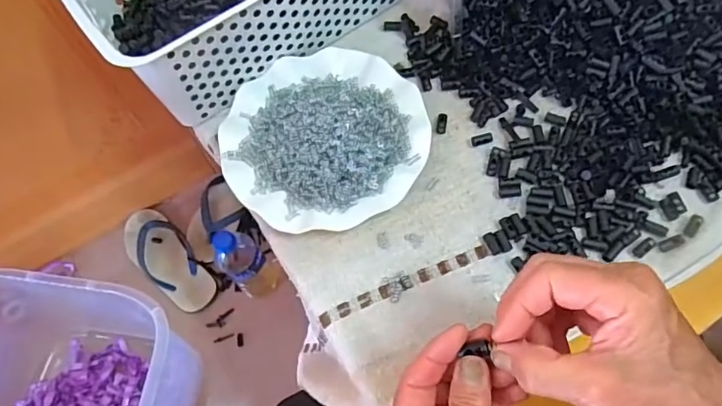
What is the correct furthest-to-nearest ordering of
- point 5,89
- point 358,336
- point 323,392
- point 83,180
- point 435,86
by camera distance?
point 83,180 > point 5,89 > point 435,86 > point 323,392 > point 358,336

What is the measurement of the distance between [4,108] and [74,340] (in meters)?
0.420

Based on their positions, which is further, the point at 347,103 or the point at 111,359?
the point at 111,359

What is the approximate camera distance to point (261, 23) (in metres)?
0.454

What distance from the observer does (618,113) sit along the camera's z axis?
0.470 metres

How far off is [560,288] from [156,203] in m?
0.920

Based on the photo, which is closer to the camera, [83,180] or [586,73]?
[586,73]

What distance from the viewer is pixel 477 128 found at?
1.596 feet

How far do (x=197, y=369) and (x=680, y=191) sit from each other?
74.8 centimetres

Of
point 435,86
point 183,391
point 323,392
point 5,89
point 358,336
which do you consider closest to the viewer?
point 358,336

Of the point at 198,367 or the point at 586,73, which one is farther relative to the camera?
the point at 198,367

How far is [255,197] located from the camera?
44.8 cm

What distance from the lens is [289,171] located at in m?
0.453

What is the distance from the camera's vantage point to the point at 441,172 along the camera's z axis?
472 millimetres

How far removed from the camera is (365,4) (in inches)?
20.83

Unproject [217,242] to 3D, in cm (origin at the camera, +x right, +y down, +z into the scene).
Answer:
(-21.0, 5.8, 77.2)

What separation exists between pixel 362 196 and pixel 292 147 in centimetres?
7.3

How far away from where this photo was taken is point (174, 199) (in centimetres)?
103.5

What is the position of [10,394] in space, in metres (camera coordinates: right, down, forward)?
(-0.592, 0.323, 0.888)

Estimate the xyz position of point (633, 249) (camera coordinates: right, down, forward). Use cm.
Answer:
(22.0, 3.8, 42.4)

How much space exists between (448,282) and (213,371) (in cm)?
60.5

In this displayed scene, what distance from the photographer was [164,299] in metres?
0.941

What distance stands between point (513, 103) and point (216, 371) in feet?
2.201
